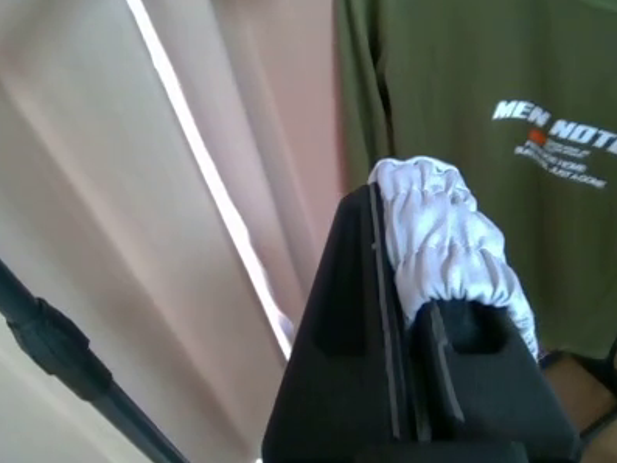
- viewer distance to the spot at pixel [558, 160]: 0.47 m
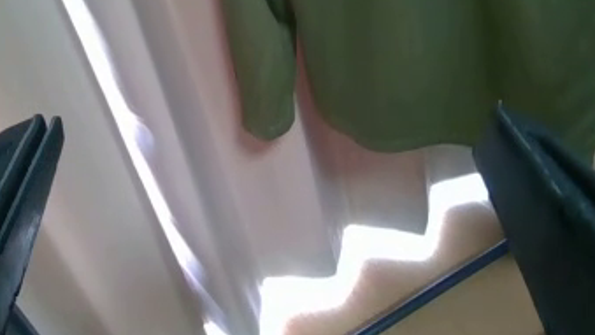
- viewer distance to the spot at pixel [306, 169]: 0.77 m
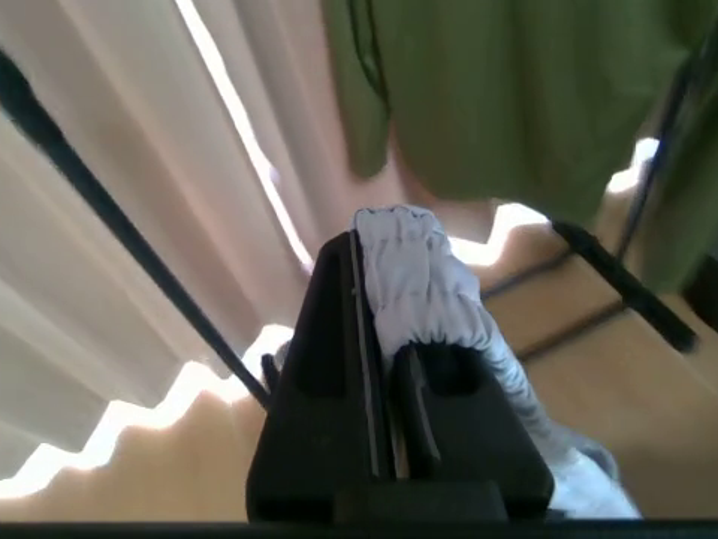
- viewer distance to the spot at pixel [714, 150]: 0.50 m
